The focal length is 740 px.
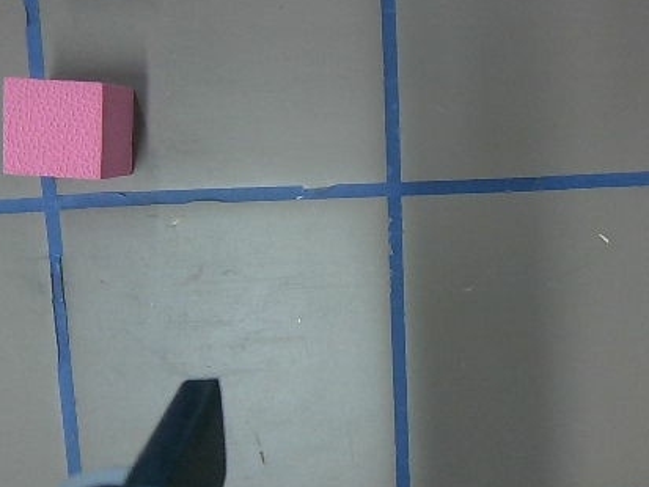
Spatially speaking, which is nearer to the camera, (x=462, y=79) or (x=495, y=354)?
(x=462, y=79)

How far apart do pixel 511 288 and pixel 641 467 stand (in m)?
0.171

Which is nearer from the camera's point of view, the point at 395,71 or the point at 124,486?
the point at 124,486

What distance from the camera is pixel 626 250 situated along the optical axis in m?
0.509

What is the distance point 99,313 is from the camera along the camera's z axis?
1.778ft

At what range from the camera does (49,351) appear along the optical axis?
54.9cm

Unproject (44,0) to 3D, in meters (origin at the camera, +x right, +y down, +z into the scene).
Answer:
(-0.188, -0.164, 0.507)

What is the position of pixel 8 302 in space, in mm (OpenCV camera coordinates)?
(-223, 41, 545)

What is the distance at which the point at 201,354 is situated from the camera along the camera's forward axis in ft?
1.779

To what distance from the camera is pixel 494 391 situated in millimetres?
533

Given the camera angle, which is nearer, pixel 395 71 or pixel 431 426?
pixel 395 71

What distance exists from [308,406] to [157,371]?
111mm

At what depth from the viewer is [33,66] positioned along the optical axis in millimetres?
515

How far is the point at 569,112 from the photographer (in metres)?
0.495

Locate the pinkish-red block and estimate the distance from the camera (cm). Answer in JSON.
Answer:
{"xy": [68, 129], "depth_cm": 46.1}

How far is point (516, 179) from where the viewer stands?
505mm

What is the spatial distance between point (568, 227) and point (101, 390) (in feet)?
1.166
